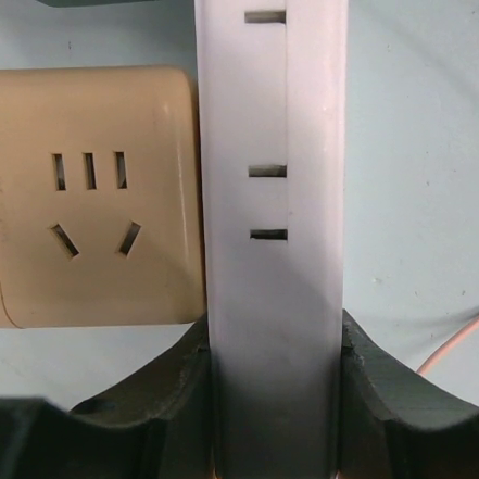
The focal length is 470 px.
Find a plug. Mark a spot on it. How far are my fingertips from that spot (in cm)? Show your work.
Where the fingertips would meet: pixel (280, 321), depth ≈ 14.9 cm
Plug: pixel (57, 147), depth ≈ 9.1 cm
Ahead = object depth − fingertip depth = 9.1 − 14.9 = -5.8 cm
Right of the fingertips ≈ -4.3 cm
Down from the fingertips ≈ -4.1 cm
Total distance = √(ahead² + right² + down²) = √((-5.8)² + (-4.3)² + (-4.1)²) = 8.3 cm
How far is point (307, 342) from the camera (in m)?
0.10
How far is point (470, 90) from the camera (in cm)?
15.9
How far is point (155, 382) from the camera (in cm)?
8.6
